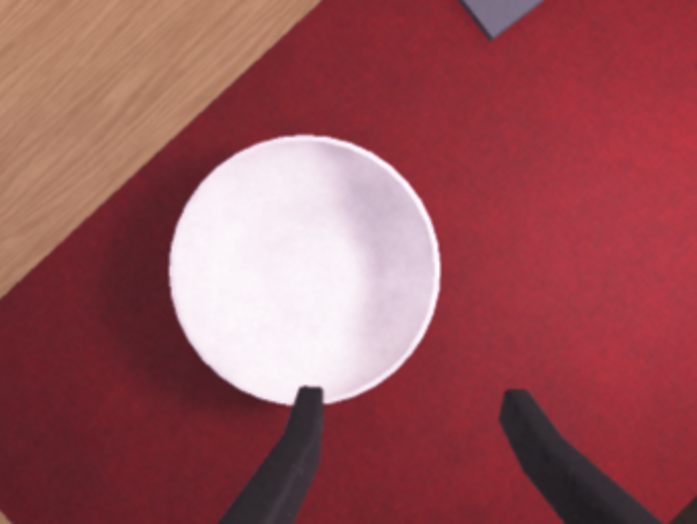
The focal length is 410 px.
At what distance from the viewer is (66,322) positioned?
0.346 m

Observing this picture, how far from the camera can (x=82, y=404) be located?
1.116 feet

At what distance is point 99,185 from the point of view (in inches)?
43.35

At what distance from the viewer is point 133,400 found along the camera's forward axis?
0.341 metres

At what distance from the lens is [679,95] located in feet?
1.215

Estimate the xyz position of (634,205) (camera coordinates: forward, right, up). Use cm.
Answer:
(36.1, 24.9, 4.8)

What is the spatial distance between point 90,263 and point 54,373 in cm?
9.7

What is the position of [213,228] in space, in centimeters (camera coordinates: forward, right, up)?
(32.8, -10.6, 2.5)

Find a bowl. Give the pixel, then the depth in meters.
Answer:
[305, 269], 0.349 meters

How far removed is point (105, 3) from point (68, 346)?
3.827ft

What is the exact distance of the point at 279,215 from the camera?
1.148 ft

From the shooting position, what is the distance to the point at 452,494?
336mm

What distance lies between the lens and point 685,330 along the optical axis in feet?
1.153
